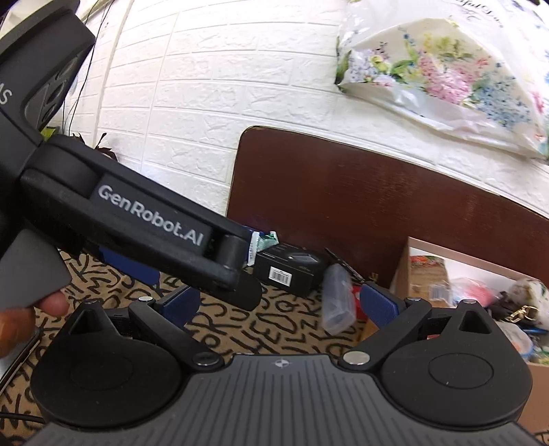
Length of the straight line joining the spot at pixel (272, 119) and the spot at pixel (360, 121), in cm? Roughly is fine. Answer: 17
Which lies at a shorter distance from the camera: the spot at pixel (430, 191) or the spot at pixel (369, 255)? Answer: spot at pixel (430, 191)
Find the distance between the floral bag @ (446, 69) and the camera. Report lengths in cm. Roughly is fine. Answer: 30
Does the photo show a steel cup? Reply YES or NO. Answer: NO
